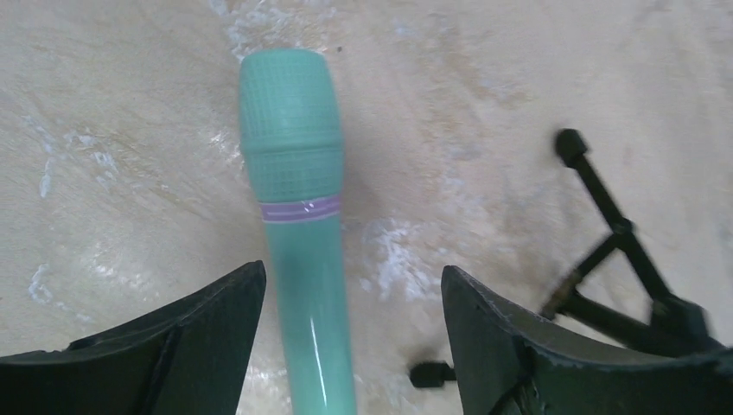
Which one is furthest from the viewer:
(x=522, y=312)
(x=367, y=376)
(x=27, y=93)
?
(x=367, y=376)

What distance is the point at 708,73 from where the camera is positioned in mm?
244

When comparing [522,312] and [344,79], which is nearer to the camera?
[522,312]

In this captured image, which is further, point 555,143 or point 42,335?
point 555,143

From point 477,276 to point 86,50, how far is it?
0.748ft

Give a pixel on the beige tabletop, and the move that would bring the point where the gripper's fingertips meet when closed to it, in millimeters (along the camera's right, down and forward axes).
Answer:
[519,104], offset (93, -85, 67)

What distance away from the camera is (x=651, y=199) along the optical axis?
244 mm

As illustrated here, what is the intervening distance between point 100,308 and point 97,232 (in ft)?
0.122

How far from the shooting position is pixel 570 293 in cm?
20.8

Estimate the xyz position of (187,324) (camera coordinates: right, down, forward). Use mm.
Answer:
(-42, 26, 84)

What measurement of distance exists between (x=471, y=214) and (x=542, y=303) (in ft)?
0.253

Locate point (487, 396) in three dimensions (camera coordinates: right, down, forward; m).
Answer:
(0.029, 0.046, 0.092)

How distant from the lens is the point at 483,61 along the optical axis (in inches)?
8.17

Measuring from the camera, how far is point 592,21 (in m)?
0.220

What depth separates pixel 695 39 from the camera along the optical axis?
0.781ft

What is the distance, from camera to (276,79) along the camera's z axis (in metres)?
0.157

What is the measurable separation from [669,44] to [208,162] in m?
0.286

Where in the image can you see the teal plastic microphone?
(293, 173)

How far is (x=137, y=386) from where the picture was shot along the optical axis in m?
0.066
